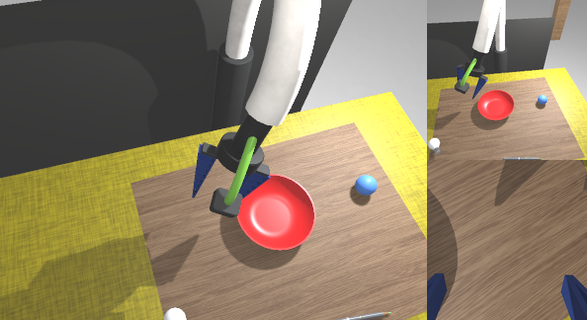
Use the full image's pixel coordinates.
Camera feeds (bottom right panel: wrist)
* **camera-to-surface at <510, 180> distance (inches):** 6.0
* **farther target (the surface at <443, 266>, the surface at <573, 179>):** surface at <573, 179>
* **the surface at <492, 184> range from camera (inches):** 5.9
* **the surface at <507, 167> depth estimate (inches):** 5.9
* **depth to the surface at <469, 235> (inches):** 5.9
* **the surface at <496, 223> distance to camera (inches):** 6.1
* **the surface at <510, 180> distance from the surface at <573, 179> (inches):** 2.7
